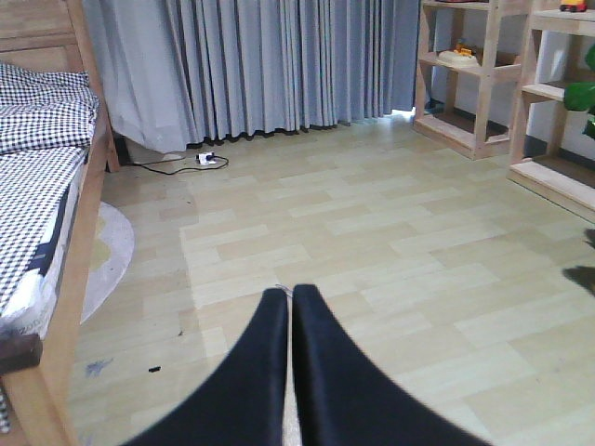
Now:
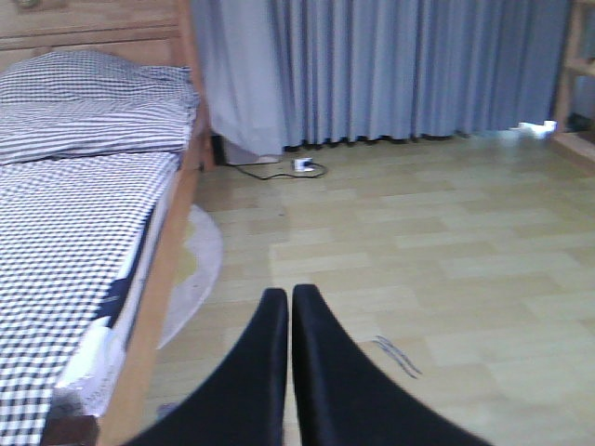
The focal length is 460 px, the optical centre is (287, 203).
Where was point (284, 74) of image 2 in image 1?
[181, 76]
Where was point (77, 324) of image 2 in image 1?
[13, 275]
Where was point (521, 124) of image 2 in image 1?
[392, 112]
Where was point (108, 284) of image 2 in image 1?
[34, 247]
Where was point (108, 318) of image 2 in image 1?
[39, 269]
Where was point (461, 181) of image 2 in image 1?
[344, 161]
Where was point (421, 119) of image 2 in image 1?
[309, 112]
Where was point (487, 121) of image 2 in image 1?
[364, 110]
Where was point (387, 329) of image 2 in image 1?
[284, 278]
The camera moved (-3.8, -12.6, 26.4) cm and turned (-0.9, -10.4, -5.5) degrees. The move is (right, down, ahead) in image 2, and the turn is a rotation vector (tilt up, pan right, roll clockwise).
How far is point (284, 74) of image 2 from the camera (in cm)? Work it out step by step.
Same point in image 1: (181, 76)
Lens distortion: small
Corrected for the turn = (181, 76) rotated by (0.9, 10.4, 5.5) degrees = (279, 66)
Shift in y = 66 - 74 = -8 px, too small to triangulate
Depth by eye ≈ 264.9 cm
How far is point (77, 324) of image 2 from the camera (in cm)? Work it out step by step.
Same point in image 1: (13, 275)
Lens distortion: small
Corrected for the turn = (13, 275) rotated by (0.9, 10.4, 5.5) degrees = (112, 241)
Shift in y = 241 - 324 = -83 px
Pixels from centre = 241 - 203 = 38 px
Depth = (focal length × move down - pixels from centre × move ahead) / shift = (460 × (-12.6) - 38 × 26.4) / (-83) = (-5796 - 1003.2) / (-83) = -6799.2 / (-83) = 81.9 cm
